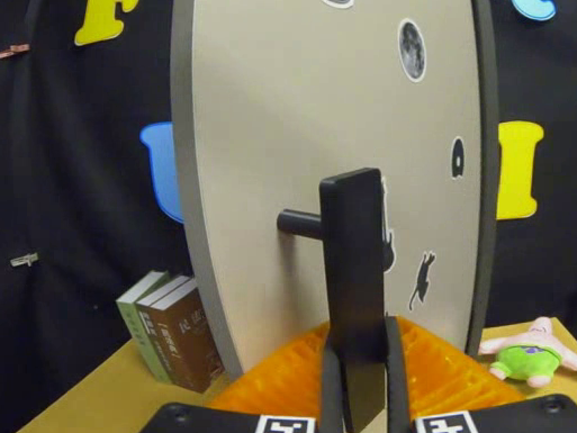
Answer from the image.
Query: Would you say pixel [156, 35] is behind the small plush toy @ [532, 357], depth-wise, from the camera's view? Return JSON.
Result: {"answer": true}
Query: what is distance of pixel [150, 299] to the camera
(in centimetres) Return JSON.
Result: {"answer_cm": 67.6}
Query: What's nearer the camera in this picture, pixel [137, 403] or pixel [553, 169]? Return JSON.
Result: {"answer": "pixel [137, 403]"}
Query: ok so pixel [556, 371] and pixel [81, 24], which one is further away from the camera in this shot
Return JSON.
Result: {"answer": "pixel [81, 24]"}
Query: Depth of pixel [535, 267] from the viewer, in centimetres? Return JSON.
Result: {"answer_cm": 98.1}
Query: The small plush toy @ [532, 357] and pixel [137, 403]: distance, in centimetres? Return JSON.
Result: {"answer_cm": 80.2}
